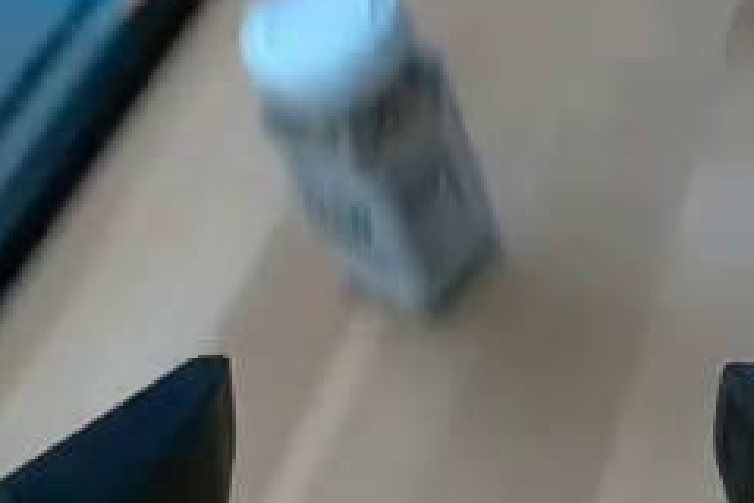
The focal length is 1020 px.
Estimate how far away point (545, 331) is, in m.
0.314
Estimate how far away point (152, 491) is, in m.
0.078
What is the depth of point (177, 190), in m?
0.409
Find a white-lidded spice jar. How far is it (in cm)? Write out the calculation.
Pixel: (366, 127)
Endpoints: (295, 174), (455, 100)
Size in pixels = √((455 − 295)² + (174 − 100)²) = 176 px
Actual size ≈ 5.0 cm
Distance = focal length × actual size ÷ size in pixels = 1020 × 5.0 ÷ 176 = 29.0 cm
